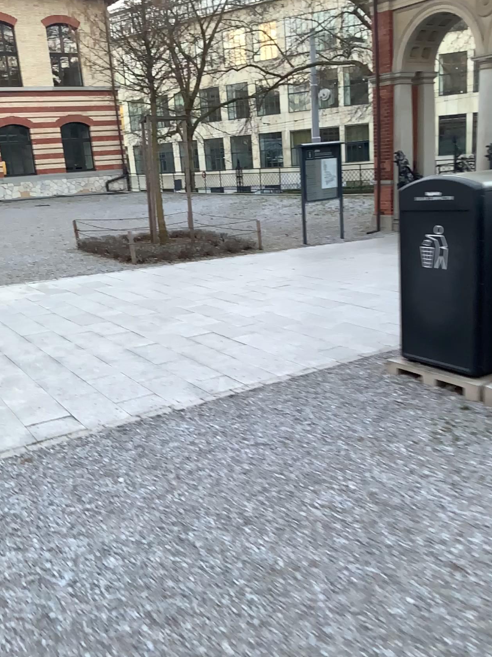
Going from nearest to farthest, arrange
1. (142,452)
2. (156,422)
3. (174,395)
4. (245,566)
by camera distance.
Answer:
(245,566) → (142,452) → (156,422) → (174,395)

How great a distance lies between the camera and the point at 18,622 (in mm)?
2200

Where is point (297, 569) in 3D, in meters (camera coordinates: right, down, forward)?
(0.20, 0.93, 2.41)

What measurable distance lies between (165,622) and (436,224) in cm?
288

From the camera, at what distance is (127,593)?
232 centimetres

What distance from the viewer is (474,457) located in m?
3.21

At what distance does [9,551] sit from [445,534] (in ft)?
5.96

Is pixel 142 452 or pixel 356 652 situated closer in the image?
pixel 356 652

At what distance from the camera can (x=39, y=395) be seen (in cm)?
444

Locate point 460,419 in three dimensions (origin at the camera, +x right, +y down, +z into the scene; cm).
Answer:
(126, 54, 367)

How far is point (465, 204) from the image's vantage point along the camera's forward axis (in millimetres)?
3774

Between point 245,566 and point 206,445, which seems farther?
point 206,445

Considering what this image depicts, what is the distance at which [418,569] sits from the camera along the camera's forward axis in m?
2.37

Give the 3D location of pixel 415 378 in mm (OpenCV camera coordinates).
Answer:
(1203, 352, 4403)

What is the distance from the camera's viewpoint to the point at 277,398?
4205 mm

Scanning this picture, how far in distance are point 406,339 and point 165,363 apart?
1.88 m

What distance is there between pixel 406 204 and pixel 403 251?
13.3 inches

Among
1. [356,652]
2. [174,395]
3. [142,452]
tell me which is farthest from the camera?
[174,395]

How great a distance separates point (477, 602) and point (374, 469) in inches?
39.5

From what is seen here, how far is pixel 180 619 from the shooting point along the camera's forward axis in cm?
218

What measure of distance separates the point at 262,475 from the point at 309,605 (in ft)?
3.20

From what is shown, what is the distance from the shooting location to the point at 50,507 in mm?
2952
